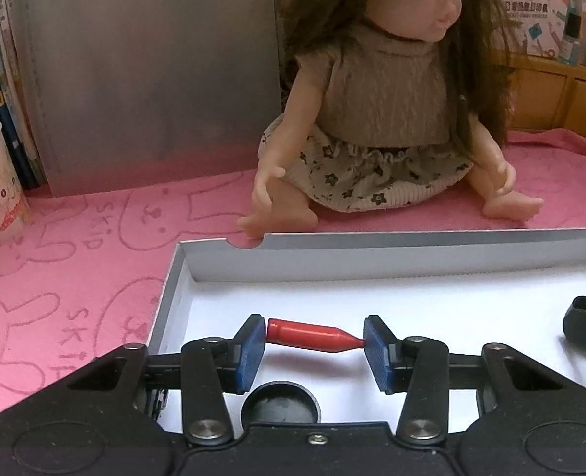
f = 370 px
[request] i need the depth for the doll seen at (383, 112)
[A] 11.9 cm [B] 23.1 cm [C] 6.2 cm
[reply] B
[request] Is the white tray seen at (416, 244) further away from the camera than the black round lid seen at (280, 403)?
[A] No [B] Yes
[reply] B
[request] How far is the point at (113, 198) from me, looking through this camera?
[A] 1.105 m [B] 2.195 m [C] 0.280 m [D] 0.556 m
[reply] C
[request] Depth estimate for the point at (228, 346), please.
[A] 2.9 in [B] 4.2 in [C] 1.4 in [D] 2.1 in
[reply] B
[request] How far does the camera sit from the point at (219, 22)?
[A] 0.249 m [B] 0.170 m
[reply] A
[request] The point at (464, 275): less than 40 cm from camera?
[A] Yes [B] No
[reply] A
